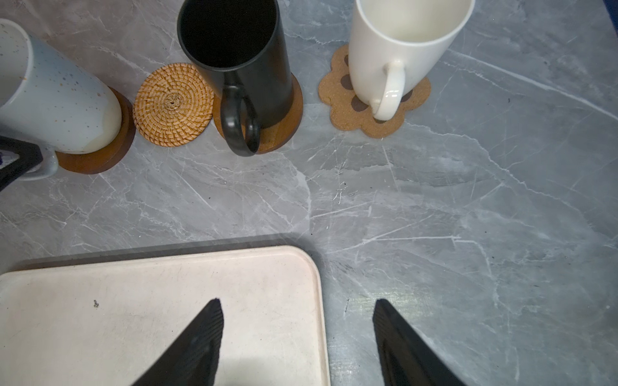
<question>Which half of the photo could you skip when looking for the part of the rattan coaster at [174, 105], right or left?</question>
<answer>right</answer>
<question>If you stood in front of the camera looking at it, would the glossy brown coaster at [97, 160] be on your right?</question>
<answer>yes</answer>
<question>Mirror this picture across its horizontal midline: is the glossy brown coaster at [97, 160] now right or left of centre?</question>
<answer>left</answer>
